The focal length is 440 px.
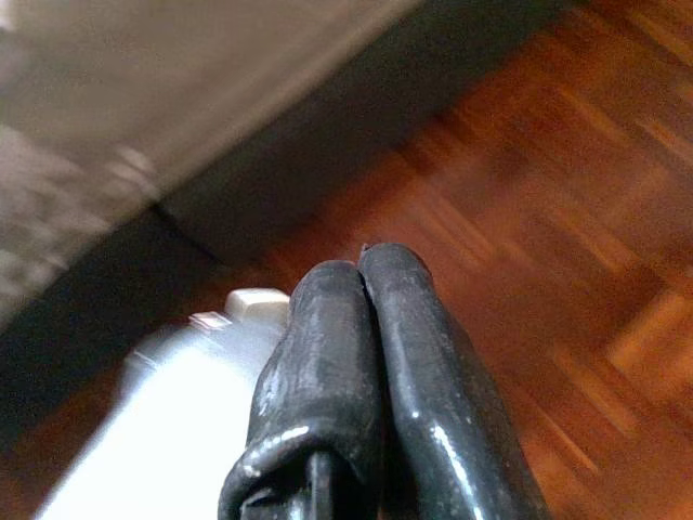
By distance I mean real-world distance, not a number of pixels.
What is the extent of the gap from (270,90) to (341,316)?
340 millimetres

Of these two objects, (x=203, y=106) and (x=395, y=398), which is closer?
(x=395, y=398)

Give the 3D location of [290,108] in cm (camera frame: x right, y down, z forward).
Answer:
(-5.2, -13.6, 40.0)

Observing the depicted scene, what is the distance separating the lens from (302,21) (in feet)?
1.097

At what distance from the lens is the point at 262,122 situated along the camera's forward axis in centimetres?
38.7

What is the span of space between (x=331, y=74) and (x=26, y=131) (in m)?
0.250

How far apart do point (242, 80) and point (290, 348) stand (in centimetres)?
31.9

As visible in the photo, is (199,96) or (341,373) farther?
(199,96)

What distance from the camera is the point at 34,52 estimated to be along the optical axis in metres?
0.230

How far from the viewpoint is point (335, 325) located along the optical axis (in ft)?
0.205

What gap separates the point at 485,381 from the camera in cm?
6.1

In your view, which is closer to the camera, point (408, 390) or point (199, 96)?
point (408, 390)

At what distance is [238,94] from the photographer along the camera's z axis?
13.50 inches

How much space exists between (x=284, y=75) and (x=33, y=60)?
181 millimetres

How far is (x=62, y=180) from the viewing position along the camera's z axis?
11.48 inches

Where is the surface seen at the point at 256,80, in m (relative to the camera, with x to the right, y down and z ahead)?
(-0.073, -0.140, 0.345)

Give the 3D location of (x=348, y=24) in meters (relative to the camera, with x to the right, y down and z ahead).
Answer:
(0.001, -0.200, 0.372)

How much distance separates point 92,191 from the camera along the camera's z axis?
1.040 feet

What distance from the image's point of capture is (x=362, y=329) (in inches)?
2.49

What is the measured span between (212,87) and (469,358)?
0.316m
